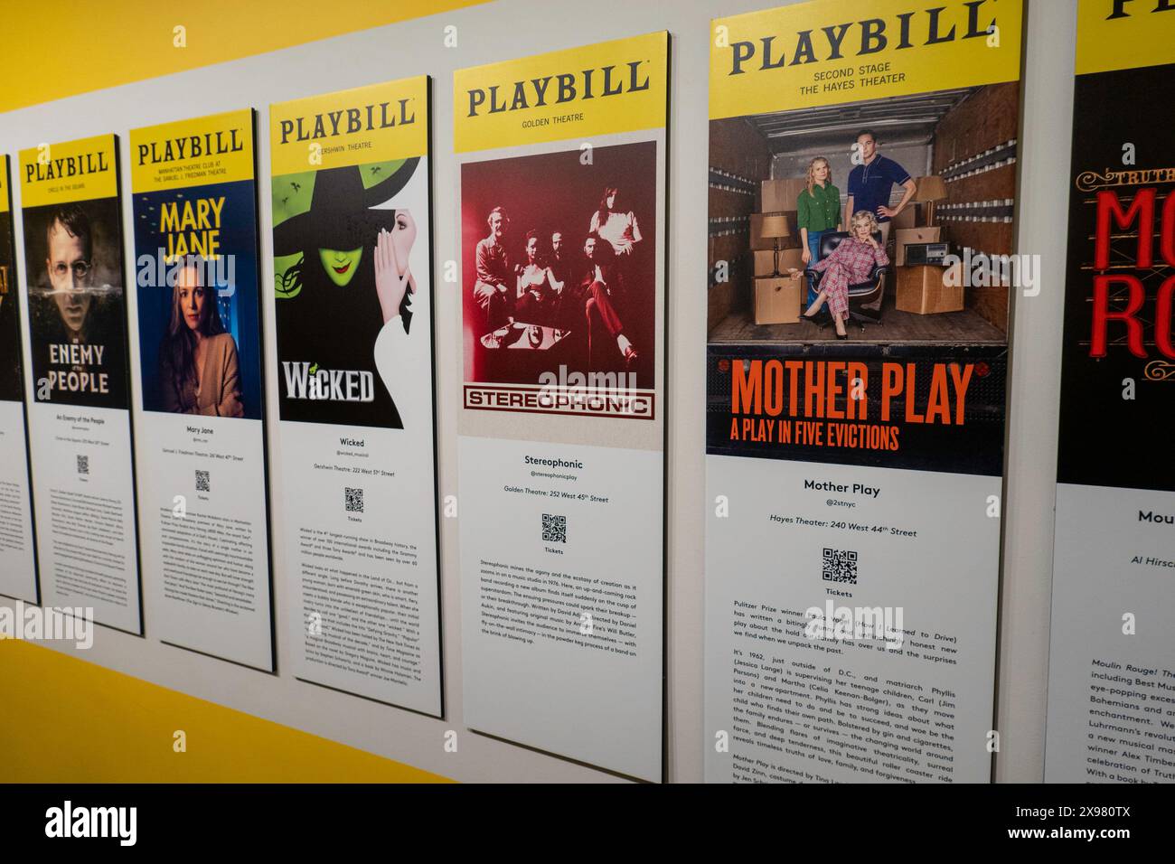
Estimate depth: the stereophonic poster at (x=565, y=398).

Approximately 136.1 centimetres.

